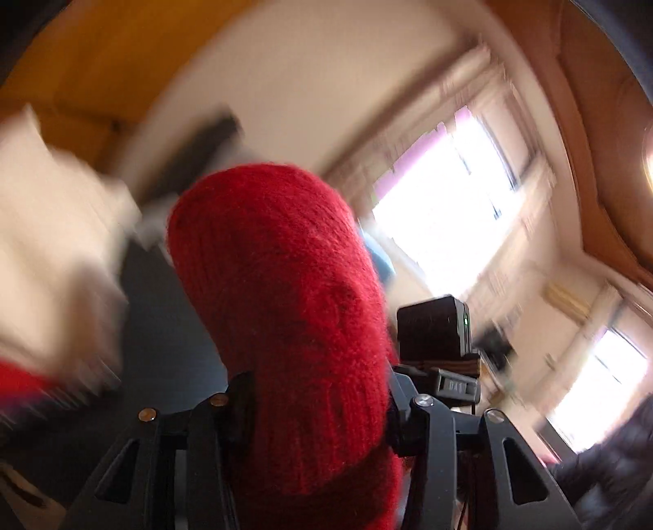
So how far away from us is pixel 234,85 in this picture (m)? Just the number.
0.934
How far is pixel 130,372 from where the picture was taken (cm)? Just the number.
23.5
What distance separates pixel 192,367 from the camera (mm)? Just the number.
327
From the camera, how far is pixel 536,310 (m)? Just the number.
2.473
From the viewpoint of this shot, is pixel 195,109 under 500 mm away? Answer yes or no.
No
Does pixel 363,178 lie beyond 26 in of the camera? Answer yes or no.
Yes
